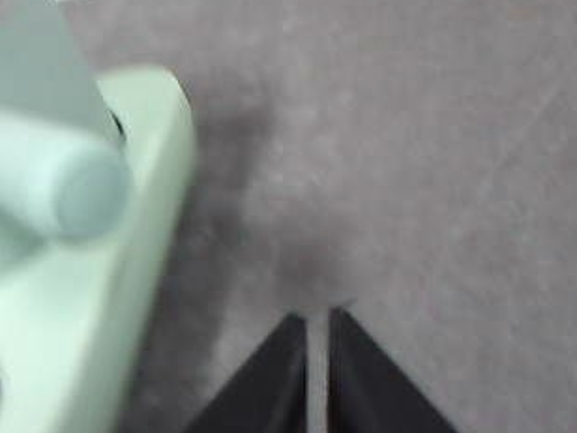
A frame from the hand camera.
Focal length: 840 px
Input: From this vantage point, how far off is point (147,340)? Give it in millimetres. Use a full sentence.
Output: Point (147,340) appears at a camera distance of 352 mm.
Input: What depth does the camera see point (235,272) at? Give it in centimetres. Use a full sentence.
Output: Measured from the camera, point (235,272) is 36.6 cm away.
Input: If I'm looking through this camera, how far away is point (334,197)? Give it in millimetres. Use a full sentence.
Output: Point (334,197) lies at roughly 383 mm from the camera.
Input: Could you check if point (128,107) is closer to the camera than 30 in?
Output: yep
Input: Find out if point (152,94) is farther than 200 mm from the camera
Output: yep
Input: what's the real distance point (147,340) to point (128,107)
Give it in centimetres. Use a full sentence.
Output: The distance from point (147,340) to point (128,107) is 10.9 cm.
